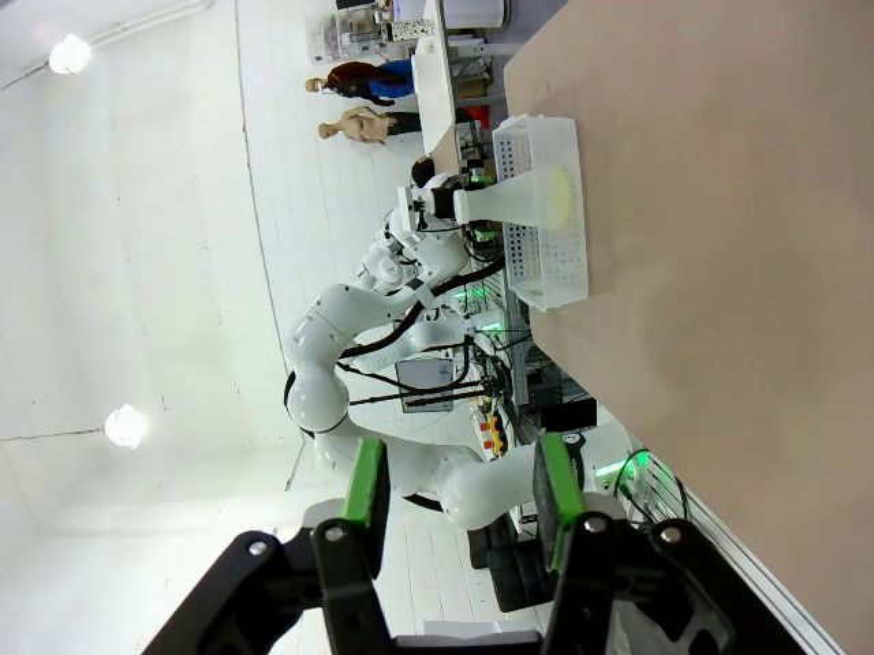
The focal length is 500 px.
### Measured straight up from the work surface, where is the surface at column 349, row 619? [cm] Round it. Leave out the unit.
31

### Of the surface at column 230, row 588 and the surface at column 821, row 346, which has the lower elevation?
surface at column 821, row 346

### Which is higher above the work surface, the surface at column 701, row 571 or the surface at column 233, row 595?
surface at column 233, row 595

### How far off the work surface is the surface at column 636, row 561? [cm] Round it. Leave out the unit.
25

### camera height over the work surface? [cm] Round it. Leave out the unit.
29

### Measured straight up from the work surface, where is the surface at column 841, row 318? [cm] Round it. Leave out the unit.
0

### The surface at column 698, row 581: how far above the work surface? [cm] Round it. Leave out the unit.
24

